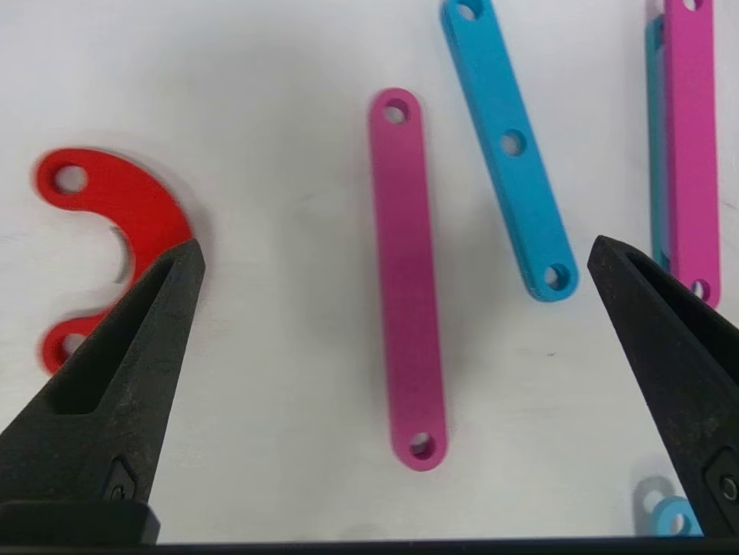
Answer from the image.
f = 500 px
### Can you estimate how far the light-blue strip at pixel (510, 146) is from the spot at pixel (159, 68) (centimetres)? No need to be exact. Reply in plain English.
The Euclidean distance from the spot at pixel (159, 68) to the light-blue strip at pixel (510, 146) measures 12cm.

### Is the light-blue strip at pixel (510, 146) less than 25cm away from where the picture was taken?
Yes.

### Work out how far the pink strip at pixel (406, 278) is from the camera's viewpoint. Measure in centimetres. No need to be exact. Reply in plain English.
From the viewpoint of this photo, the pink strip at pixel (406, 278) is 17cm away.

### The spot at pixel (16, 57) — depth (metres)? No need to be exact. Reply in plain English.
The distance between the lens and the spot at pixel (16, 57) is 0.15m.

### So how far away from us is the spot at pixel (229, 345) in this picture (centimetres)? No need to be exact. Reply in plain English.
The spot at pixel (229, 345) is at a depth of 16cm.

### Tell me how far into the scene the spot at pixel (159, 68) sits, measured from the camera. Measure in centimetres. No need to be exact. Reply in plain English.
The spot at pixel (159, 68) is at a depth of 16cm.

